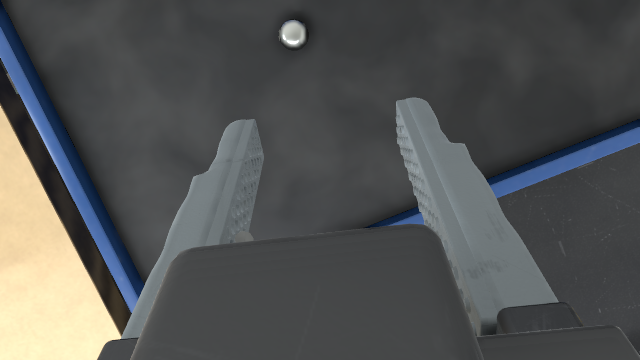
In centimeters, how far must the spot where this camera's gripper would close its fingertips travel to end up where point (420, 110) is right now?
3.6

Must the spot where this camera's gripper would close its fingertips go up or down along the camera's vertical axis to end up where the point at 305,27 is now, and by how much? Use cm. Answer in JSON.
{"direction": "up", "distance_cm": 6.1}

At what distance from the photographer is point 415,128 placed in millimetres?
140

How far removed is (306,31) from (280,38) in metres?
0.014

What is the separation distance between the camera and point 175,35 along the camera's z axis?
243 mm

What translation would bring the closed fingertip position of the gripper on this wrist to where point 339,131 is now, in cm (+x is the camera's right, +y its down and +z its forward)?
(0.8, -0.8, 8.0)

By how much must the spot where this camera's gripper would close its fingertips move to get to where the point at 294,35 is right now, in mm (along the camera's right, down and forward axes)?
(-16, -56, 65)

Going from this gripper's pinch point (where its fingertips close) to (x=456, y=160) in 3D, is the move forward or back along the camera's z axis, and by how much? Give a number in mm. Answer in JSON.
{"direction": "back", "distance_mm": 47}

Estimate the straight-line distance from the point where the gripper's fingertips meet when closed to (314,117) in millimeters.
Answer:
81

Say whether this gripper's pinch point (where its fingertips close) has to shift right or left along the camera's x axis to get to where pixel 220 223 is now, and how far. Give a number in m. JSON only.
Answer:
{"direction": "left", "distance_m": 0.028}

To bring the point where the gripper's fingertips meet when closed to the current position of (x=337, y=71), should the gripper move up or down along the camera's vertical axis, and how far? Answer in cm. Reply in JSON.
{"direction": "up", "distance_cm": 4.0}

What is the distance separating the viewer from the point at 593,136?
243mm

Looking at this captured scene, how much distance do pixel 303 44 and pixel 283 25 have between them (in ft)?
0.046

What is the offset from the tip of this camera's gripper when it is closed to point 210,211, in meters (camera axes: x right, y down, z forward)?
(-0.031, 0.027, -0.053)

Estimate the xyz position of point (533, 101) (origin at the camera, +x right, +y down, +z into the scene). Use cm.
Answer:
(11.4, -4.2, 24.1)

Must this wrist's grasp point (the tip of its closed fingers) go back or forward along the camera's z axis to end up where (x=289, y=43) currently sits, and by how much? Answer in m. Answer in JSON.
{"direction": "forward", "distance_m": 0.066}

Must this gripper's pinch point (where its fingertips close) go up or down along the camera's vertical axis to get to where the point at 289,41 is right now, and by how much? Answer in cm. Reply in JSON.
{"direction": "up", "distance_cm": 5.3}

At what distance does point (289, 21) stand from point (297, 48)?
1.4cm

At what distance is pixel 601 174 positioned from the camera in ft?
1.269

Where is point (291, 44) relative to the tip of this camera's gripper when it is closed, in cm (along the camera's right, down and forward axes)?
(-1.8, -5.2, 6.6)
